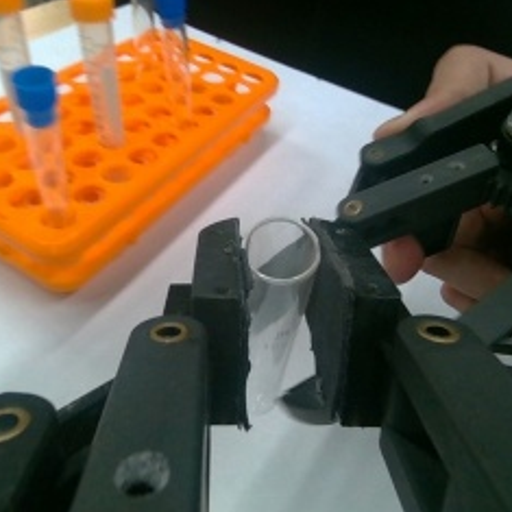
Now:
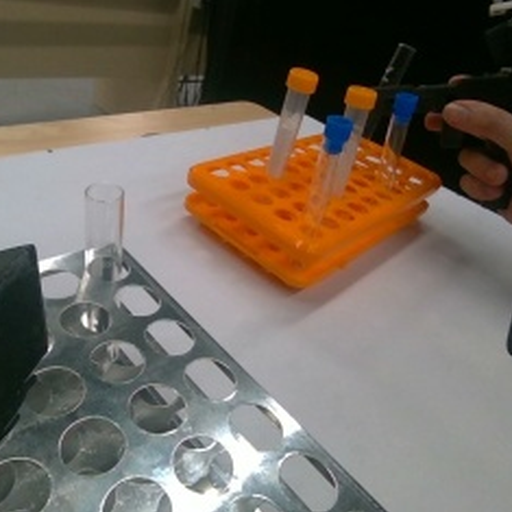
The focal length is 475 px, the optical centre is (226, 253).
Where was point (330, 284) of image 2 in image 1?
[127, 262]
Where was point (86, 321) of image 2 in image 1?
out of view
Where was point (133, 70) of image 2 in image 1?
out of view
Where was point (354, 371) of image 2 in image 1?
hidden
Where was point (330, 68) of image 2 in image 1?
out of view
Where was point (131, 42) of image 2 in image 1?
out of view
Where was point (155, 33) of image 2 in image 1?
out of view
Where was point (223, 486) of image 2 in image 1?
out of view
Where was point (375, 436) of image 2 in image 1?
hidden
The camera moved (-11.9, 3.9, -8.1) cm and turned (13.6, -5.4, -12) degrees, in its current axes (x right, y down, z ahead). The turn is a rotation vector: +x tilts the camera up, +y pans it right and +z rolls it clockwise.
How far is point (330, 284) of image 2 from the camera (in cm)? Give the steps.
In image 1: (127, 262)
Lens distortion: small
Without the rotation = (127, 262) rotated by (-13.6, 5.4, 12) degrees = (159, 359)
Shift in x = 159 - 330 = -171 px
Pixels from centre = 159 - 226 = -67 px
Depth = (focal length × move right - pixels from centre × move ahead) / shift = (475 × (-11.9) - (-67) × (-8.1)) / (-171) = (-5652.5 - 542.7) / (-171) = -6195.2 / (-171) = 36.2 cm
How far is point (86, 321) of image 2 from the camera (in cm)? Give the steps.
In image 1: out of view, so can't triangulate
Estimated depth ≈ 17.7 cm
